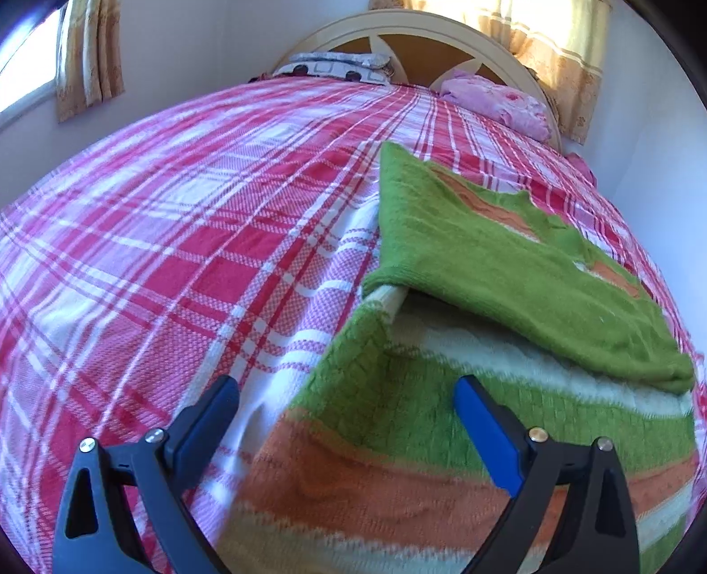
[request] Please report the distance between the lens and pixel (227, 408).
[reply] 9.0 cm
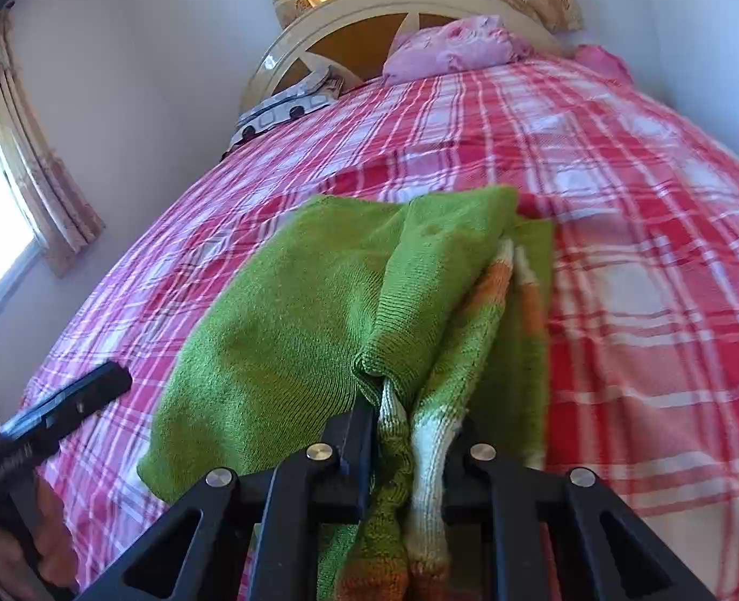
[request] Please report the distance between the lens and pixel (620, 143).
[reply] 27.9 cm
